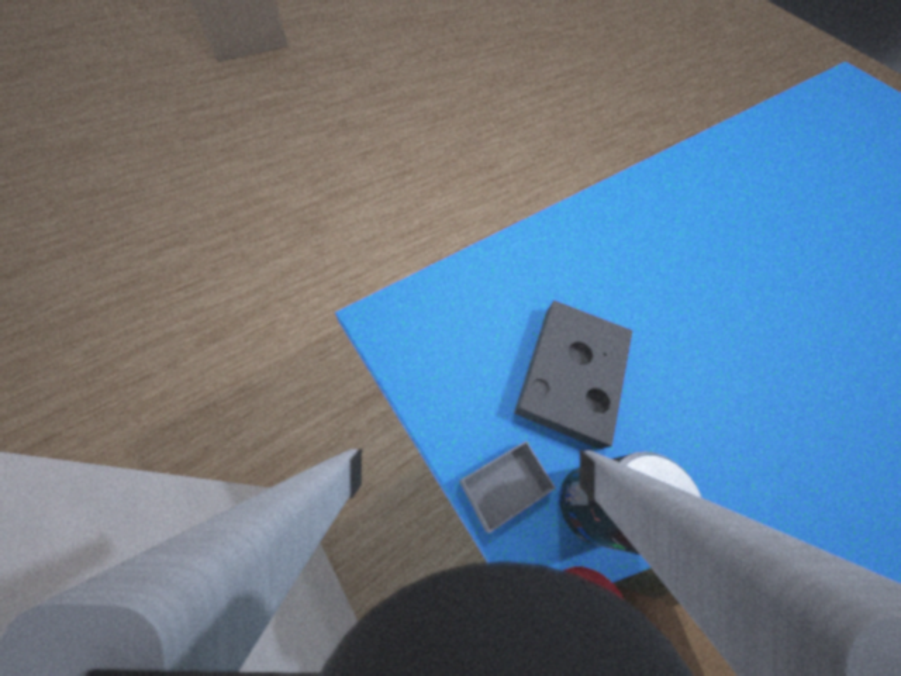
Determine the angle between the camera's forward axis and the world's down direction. 26°
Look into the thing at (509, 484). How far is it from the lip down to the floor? 1.8 centimeters
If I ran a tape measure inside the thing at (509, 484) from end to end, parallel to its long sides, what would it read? 7.5 centimeters
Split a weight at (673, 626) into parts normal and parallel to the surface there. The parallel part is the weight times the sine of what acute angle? 89°
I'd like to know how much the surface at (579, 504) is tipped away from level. 90°
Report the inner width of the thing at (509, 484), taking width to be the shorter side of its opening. 4.8 centimeters
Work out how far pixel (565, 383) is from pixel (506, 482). 12.2 centimeters
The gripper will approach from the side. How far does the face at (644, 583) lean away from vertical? 0°
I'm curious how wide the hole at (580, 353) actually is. 2.9 centimeters
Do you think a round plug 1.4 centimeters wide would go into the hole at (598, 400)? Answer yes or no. yes
